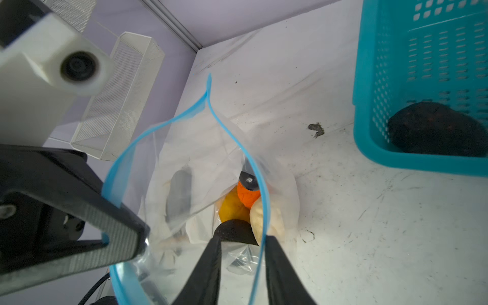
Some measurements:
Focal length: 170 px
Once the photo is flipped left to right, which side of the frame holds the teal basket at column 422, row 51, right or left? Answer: left
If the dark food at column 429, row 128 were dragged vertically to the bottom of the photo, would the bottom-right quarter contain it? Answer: yes
